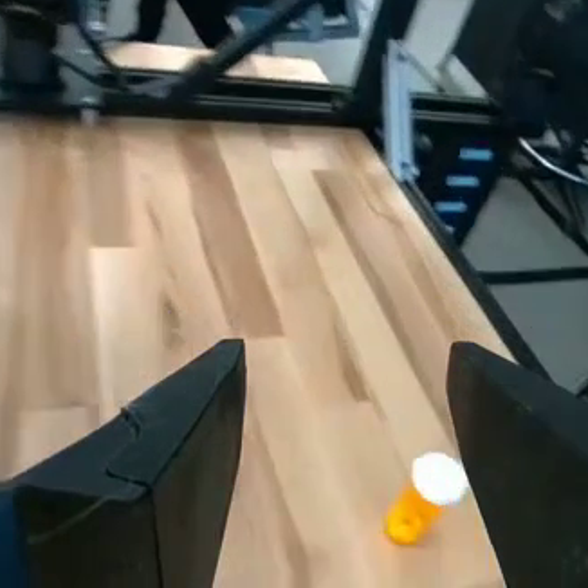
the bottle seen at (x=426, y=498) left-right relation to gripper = right
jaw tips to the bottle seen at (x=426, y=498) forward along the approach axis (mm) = 146
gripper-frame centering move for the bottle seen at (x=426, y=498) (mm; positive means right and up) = 52, -160
